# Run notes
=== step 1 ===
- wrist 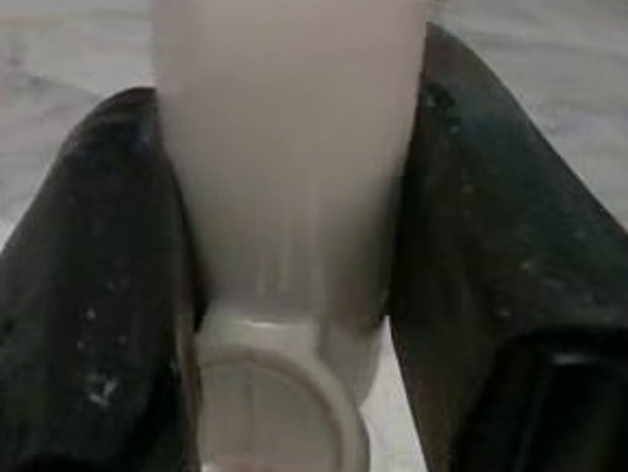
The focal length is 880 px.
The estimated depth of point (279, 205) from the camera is seven centimetres.
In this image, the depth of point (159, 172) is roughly seven centimetres.
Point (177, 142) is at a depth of seven centimetres.
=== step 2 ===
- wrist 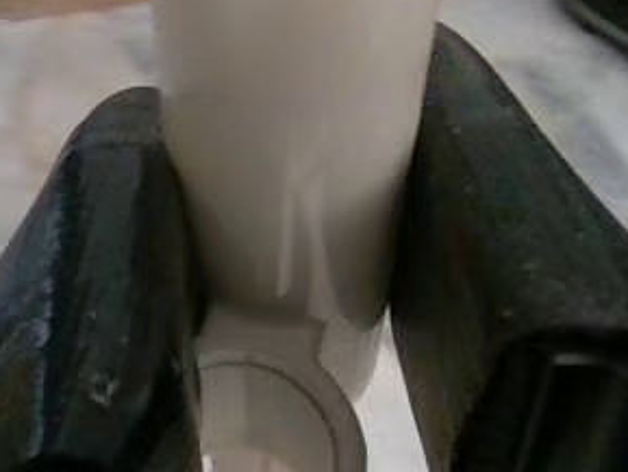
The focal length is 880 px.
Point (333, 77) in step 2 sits six centimetres from the camera.
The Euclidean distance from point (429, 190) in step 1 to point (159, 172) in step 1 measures two centimetres.
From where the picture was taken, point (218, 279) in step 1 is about seven centimetres away.
